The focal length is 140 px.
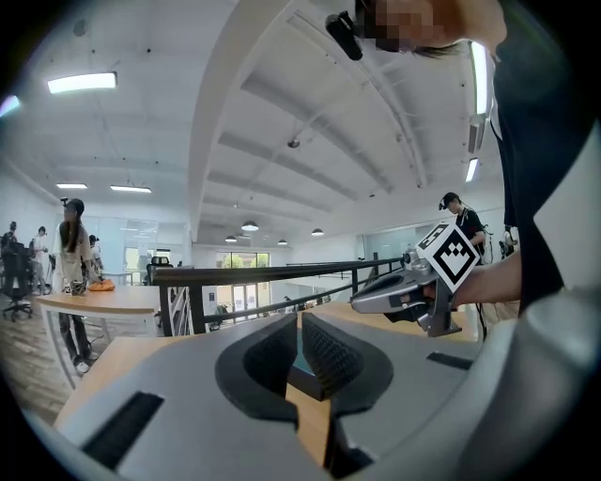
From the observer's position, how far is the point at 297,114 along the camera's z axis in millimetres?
2080

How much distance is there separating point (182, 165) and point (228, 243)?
14.490 ft

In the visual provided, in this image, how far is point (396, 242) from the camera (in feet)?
17.48

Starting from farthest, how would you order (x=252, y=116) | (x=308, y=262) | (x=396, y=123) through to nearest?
1. (x=308, y=262)
2. (x=252, y=116)
3. (x=396, y=123)

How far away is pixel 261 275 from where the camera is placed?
31.97 inches

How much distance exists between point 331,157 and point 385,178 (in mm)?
2337

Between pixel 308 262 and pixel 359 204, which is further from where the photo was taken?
pixel 308 262

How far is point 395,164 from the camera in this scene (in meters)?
3.57

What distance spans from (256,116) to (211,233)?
6.02 meters

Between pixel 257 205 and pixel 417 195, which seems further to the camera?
pixel 257 205

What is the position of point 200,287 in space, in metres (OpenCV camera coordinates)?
(-0.477, 0.233, 0.591)

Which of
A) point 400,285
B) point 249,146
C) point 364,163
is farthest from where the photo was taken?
point 364,163

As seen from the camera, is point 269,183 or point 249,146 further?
point 269,183

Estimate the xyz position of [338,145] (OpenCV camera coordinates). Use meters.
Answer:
(0.916, -2.191, 2.845)

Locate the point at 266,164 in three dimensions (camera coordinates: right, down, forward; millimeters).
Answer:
(-939, -2184, 3771)

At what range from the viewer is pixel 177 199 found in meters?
4.02

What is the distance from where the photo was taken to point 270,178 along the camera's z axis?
4545mm

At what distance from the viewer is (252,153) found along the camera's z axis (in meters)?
3.11

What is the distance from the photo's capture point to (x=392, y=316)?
0.615 feet

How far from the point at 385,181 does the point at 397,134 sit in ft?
8.85

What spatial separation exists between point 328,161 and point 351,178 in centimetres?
138.1

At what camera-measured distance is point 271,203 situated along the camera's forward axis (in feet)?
20.05

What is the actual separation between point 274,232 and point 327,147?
204.14 inches
